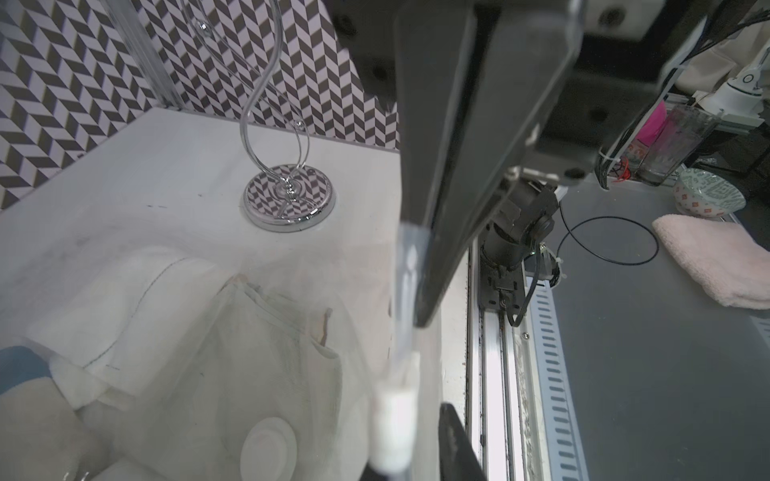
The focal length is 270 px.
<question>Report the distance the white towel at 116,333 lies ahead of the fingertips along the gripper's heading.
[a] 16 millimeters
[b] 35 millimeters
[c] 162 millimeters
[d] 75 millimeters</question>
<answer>c</answer>
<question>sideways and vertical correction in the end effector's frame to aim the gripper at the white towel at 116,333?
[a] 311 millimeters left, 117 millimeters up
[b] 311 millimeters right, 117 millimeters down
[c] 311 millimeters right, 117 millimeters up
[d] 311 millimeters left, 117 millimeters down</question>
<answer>d</answer>
